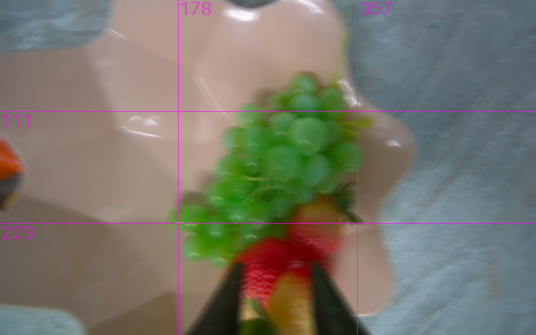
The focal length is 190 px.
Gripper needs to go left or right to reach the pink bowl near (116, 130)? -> Left
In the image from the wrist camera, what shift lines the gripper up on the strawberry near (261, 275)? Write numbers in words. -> Left: zero inches; down: one inch
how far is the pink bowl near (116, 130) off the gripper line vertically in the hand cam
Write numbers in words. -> Up: two inches
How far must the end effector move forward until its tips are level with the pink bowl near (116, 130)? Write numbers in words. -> Three inches
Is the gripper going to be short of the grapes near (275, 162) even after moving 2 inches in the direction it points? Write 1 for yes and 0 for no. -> 0
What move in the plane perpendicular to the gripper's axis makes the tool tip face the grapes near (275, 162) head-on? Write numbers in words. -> Right: zero inches; up: two inches
